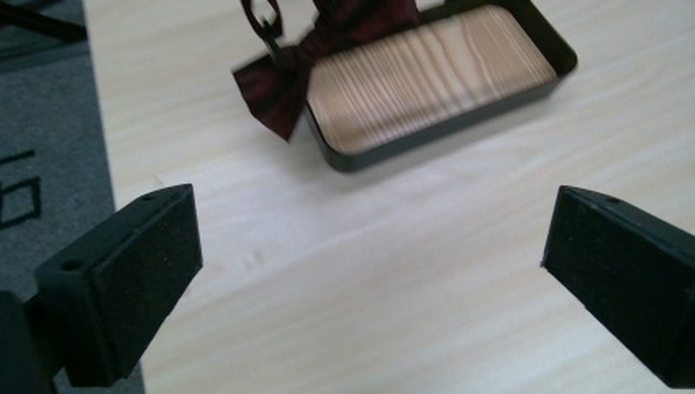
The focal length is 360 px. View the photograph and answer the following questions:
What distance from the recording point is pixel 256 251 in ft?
0.773

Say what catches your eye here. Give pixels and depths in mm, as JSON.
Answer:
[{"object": "tray", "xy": [458, 123], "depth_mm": 256}]

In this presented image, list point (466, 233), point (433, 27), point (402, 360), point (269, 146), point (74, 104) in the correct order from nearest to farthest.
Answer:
point (402, 360), point (466, 233), point (269, 146), point (433, 27), point (74, 104)

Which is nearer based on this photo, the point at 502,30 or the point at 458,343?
the point at 458,343

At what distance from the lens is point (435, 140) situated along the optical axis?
26.5 cm

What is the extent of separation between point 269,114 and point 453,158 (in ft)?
0.444

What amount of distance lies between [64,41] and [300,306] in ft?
4.302

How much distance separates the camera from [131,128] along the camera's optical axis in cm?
27.0

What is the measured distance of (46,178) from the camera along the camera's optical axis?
924 millimetres

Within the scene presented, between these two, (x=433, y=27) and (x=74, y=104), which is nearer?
(x=433, y=27)

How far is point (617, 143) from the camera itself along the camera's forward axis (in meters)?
0.270

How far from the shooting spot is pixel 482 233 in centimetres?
24.2

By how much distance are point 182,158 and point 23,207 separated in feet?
3.105

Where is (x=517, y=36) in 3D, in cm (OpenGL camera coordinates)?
(14.0, 13.3, -29.3)

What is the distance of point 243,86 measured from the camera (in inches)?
8.92

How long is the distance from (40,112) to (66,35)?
0.247m

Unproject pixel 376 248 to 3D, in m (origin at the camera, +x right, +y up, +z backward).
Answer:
(0.019, -0.034, -0.237)

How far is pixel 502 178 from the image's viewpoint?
0.258 metres
